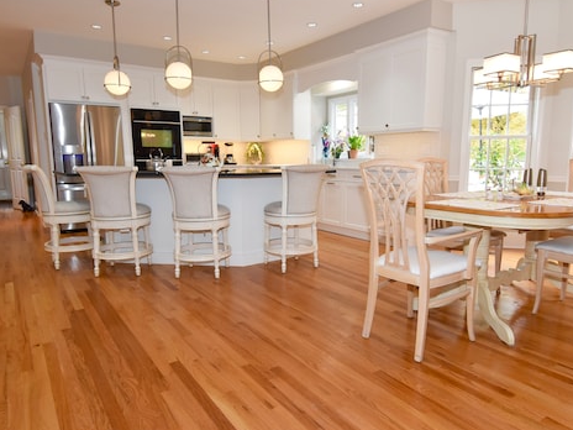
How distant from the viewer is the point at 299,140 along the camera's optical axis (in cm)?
687

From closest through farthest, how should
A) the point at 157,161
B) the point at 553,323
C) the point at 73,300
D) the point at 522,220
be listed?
the point at 522,220 < the point at 553,323 < the point at 73,300 < the point at 157,161

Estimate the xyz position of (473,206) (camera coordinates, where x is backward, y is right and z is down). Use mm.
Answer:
(-2306, 1047, -44)

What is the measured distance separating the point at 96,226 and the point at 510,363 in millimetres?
3423

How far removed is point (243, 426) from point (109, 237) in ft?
10.4

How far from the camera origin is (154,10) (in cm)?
467

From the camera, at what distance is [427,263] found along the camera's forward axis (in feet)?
7.20

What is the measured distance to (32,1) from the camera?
14.5 feet

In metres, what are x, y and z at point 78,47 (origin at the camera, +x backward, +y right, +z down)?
(-5.69, -2.83, -2.27)

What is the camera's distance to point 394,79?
16.1 ft

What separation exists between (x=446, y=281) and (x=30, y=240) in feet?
17.6

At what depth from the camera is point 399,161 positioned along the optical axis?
209 cm

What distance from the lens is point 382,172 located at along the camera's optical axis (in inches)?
87.2

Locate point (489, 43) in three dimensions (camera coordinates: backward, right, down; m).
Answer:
(-4.52, 2.22, -1.87)

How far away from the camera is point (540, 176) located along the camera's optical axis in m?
2.87

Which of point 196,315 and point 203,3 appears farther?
point 203,3

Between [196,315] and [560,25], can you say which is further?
[560,25]

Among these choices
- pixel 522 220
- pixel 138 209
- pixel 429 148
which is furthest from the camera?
pixel 429 148

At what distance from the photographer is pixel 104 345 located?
245cm

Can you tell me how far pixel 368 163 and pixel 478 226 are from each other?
2.42ft

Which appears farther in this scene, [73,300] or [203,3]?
[203,3]

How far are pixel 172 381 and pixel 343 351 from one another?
0.94 m

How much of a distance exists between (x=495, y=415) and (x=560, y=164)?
3.74 meters
